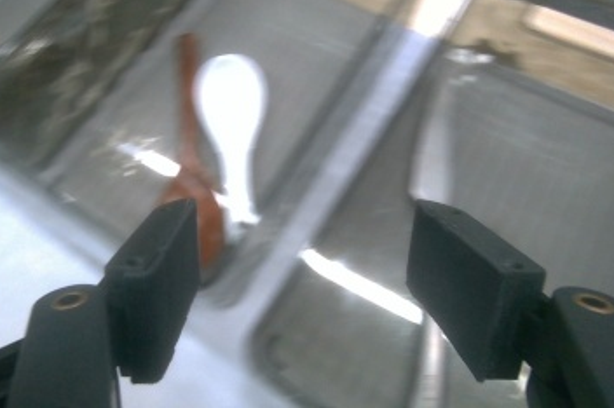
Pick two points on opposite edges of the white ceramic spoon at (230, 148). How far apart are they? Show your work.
Physical size ≈ 12.3 cm
Edges: (230, 54), (230, 241)
Size in pixels = 241 - 54 = 187 px
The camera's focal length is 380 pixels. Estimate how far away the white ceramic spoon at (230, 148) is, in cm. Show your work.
Depth = focal length * physical size / size in pixels = 380 * 12.3 / 187 = 25.0 cm
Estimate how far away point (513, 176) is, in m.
0.238
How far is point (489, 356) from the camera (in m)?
0.071
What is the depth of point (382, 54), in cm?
27.9
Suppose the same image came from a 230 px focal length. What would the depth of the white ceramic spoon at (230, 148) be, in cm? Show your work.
Depth = focal length * physical size / size in pixels = 230 * 12.3 / 187 = 15.1 cm
